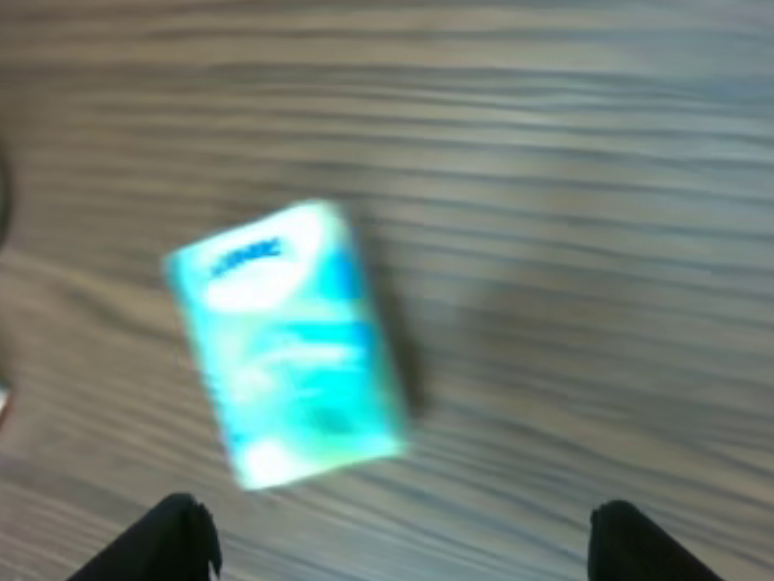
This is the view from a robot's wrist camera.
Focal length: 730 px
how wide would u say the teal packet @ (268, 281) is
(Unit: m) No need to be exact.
The width across the teal packet @ (268, 281) works out to 0.05 m.
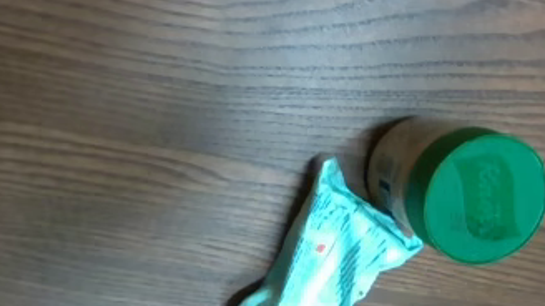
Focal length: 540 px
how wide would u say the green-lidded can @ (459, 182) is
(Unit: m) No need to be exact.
The width across the green-lidded can @ (459, 182) works out to 0.06 m.
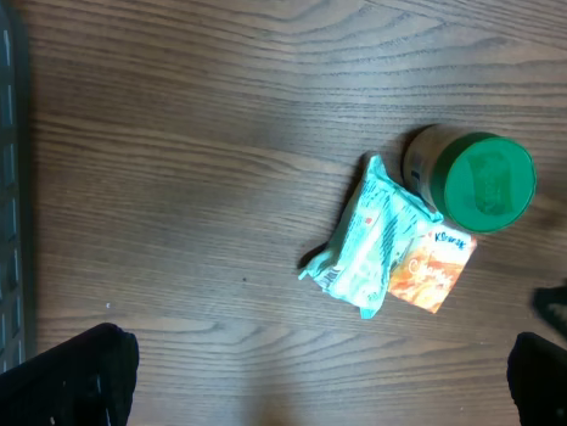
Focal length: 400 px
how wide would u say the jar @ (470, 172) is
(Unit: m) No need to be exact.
The width across the jar @ (470, 172) works out to 0.06 m.
